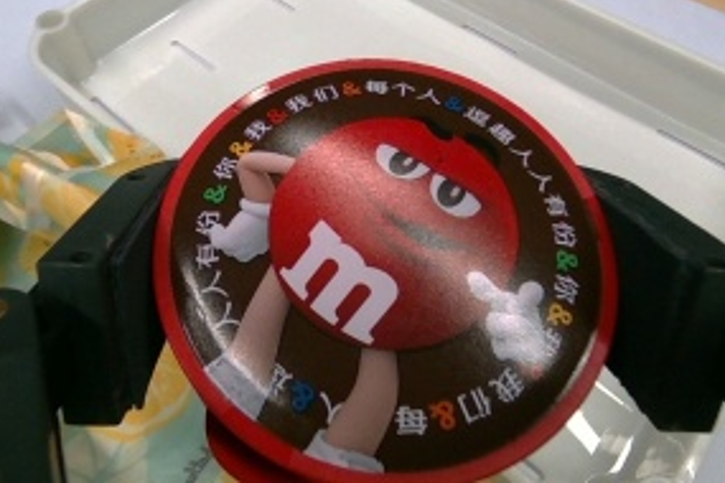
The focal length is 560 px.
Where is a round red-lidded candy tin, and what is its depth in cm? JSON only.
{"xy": [385, 273], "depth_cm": 7.8}
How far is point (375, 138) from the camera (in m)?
0.089
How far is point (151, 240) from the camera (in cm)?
8.2
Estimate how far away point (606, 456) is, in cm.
19.4
